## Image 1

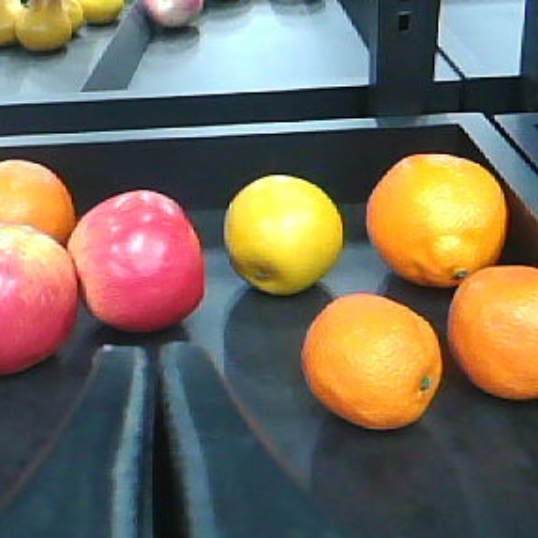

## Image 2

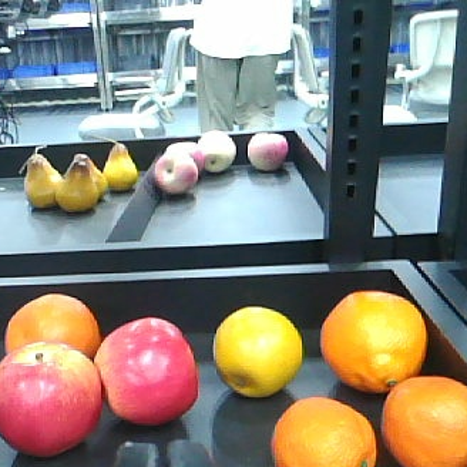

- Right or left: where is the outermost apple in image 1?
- left
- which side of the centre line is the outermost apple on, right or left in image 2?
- left
